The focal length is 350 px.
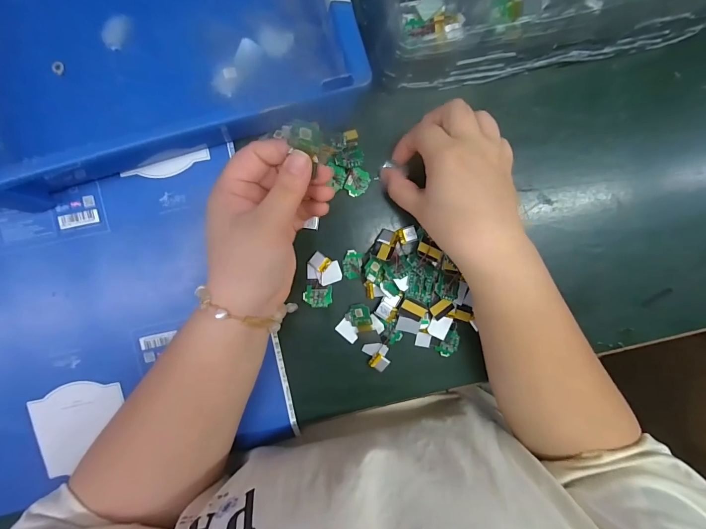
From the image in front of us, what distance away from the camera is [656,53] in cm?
33.0

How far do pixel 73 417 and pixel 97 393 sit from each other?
2.7 cm

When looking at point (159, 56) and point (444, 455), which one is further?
point (159, 56)

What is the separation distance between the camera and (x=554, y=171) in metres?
0.33

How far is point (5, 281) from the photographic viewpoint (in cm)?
29.4

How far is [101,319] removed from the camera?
11.98 inches

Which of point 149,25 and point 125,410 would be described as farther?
point 149,25

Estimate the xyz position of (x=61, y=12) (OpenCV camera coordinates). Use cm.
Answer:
(-23.8, -20.6, 28.6)

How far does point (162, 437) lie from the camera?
0.24m

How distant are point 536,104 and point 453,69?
0.348ft

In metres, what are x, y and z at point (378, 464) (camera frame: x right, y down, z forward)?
(0.017, 0.133, 0.232)

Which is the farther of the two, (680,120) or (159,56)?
(680,120)

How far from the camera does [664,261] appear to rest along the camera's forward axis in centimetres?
34.5

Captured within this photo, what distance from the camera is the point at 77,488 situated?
0.805ft

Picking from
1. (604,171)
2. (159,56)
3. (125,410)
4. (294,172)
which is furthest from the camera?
(604,171)

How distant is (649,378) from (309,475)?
50.6 cm

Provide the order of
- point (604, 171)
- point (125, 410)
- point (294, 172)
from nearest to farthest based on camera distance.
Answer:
point (294, 172) < point (125, 410) < point (604, 171)

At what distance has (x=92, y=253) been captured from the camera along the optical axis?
30.0 centimetres

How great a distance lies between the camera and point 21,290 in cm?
29.7

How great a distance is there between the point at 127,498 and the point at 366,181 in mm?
294

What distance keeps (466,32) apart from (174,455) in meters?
0.38

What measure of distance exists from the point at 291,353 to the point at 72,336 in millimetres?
188

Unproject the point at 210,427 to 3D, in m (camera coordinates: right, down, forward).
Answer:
(-0.105, 0.121, 0.259)
